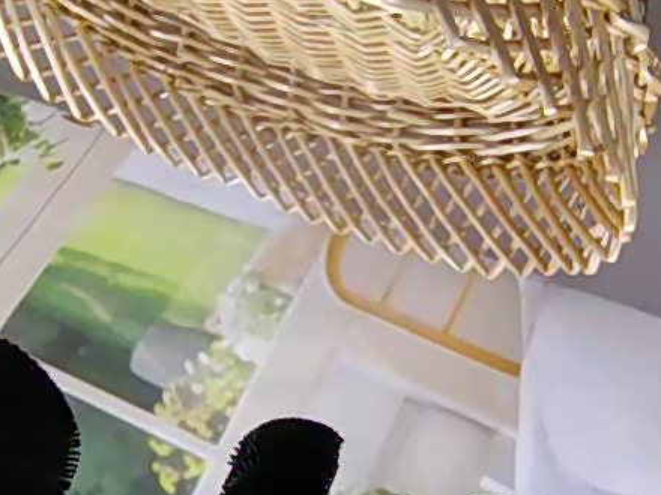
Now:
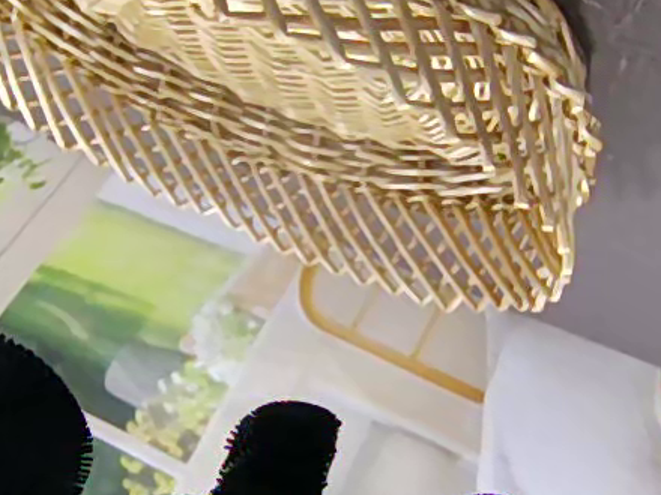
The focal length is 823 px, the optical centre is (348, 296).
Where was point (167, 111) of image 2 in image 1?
[186, 77]
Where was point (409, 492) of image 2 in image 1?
[446, 469]
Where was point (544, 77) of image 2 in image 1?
[605, 11]
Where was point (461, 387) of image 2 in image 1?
[496, 360]
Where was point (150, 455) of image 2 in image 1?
[180, 437]
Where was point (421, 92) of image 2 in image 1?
[475, 29]
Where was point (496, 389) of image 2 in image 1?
[532, 361]
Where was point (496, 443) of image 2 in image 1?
[534, 416]
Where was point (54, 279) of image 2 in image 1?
[75, 261]
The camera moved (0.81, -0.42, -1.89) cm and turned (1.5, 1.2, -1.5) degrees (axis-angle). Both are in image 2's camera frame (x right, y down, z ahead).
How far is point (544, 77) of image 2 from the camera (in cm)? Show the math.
Same point in image 1: (605, 11)
Lens distortion: small
With the camera's turn undone = (605, 11) rotated by (-1.5, -1.2, 1.5) degrees = (591, 43)
Disparity in x = 591 − 544 = 47 px
Pixels from centre = 591 − 348 = 243 px
Depth = (focal length × move right − pixels from centre × move ahead) / disparity = (823 × 0.81 − 243 × (-1.89)) / 47 = (666.63 − (-459.27)) / 47 = 1125.9 / 47 = 24.0 cm
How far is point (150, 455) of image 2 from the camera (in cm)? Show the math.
Same point in image 1: (180, 437)
Lens distortion: small
With the camera's turn undone = (180, 437) rotated by (-1.5, -1.2, 1.5) degrees = (157, 455)
Disparity in x = 157 − 150 = 7 px, too small to triangulate
Depth ≈ 61.1 cm
